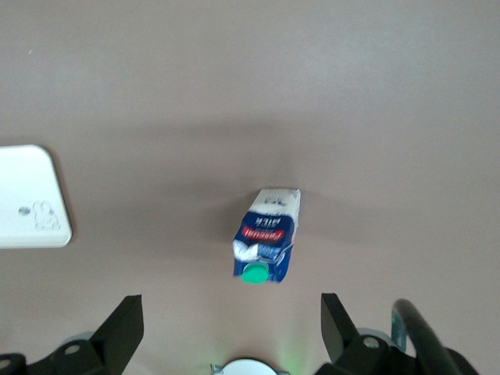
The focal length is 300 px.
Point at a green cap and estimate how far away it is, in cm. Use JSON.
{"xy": [255, 273], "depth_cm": 37.0}
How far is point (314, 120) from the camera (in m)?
0.52
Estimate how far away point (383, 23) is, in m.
0.46
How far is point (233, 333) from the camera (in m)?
0.69
